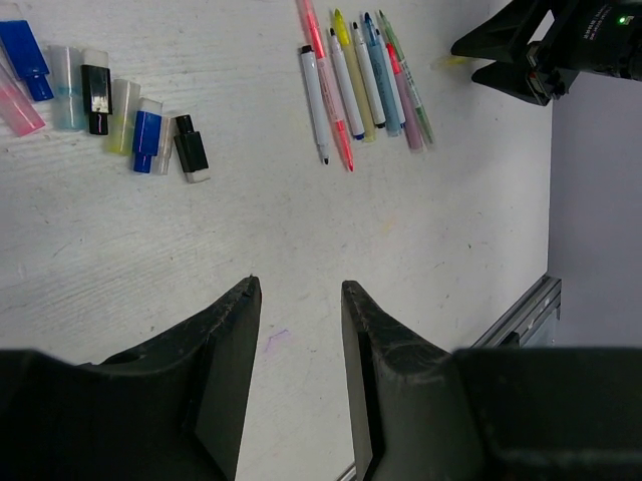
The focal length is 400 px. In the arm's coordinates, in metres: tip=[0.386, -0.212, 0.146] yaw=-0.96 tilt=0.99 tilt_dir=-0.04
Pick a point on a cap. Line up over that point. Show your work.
Cap: at (23, 119)
Going straight down, the gripper lands at: (163, 246)
Gap right in the picture ≈ -0.067 m
Gap up in the picture ≈ 0.069 m
Picture right, in the arm's axes = (cos(yaw), sin(yaw)) = (cos(-0.96), sin(-0.96)) = (0.574, -0.819)
Picture up, in the arm's axes = (-sin(yaw), cos(yaw)) = (0.819, 0.574)
Move = gap right × picture right + gap up × picture up = -0.067 × (0.574, -0.819) + 0.069 × (0.819, 0.574) = (0.018, 0.094) m
Target = tip + move = (0.386, -0.212) + (0.018, 0.094) = (0.404, -0.118) m
Length of the move = √(0.018² + 0.094²) = 0.096 m
Lined up to begin with (within 0.02 m)? 0.096 ≥ 0.02, so no
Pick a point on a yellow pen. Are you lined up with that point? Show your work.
Yellow pen: at (339, 25)
Going straight down, the gripper lands at: (163, 246)
Gap right in the picture ≈ 0.140 m
Gap up in the picture ≈ 0.160 m
Picture right, in the arm's axes = (cos(yaw), sin(yaw)) = (cos(-0.96), sin(-0.96)) = (0.574, -0.819)
Picture up, in the arm's axes = (-sin(yaw), cos(yaw)) = (0.819, 0.574)
Move = gap right × picture right + gap up × picture up = 0.140 × (0.574, -0.819) + 0.160 × (0.819, 0.574) = (0.211, -0.023) m
Target = tip + move = (0.386, -0.212) + (0.211, -0.023) = (0.597, -0.235) m
Length of the move = √(0.211² + (-0.023)²) = 0.212 m
Lined up (within 0.02 m)? 0.212 ≥ 0.02, so no
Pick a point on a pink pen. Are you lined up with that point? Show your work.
Pink pen: at (413, 132)
Going straight down, the gripper lands at: (163, 246)
Gap right in the picture ≈ 0.243 m
Gap up in the picture ≈ 0.087 m
Picture right, in the arm's axes = (cos(yaw), sin(yaw)) = (cos(-0.96), sin(-0.96)) = (0.574, -0.819)
Picture up, in the arm's axes = (-sin(yaw), cos(yaw)) = (0.819, 0.574)
Move = gap right × picture right + gap up × picture up = 0.243 × (0.574, -0.819) + 0.087 × (0.819, 0.574) = (0.211, -0.149) m
Target = tip + move = (0.386, -0.212) + (0.211, -0.149) = (0.597, -0.361) m
Length of the move = √(0.211² + (-0.149)²) = 0.258 m
Lined up (within 0.02 m)? 0.258 ≥ 0.02, so no
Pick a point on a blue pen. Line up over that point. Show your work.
Blue pen: at (393, 125)
Going straight down, the gripper lands at: (163, 246)
Gap right in the picture ≈ 0.213 m
Gap up in the picture ≈ 0.091 m
Picture right, in the arm's axes = (cos(yaw), sin(yaw)) = (cos(-0.96), sin(-0.96)) = (0.574, -0.819)
Picture up, in the arm's axes = (-sin(yaw), cos(yaw)) = (0.819, 0.574)
Move = gap right × picture right + gap up × picture up = 0.213 × (0.574, -0.819) + 0.091 × (0.819, 0.574) = (0.197, -0.122) m
Target = tip + move = (0.386, -0.212) + (0.197, -0.122) = (0.583, -0.334) m
Length of the move = √(0.197² + (-0.122)²) = 0.232 m
Lined up to begin with (within 0.02 m)? 0.232 ≥ 0.02, so no
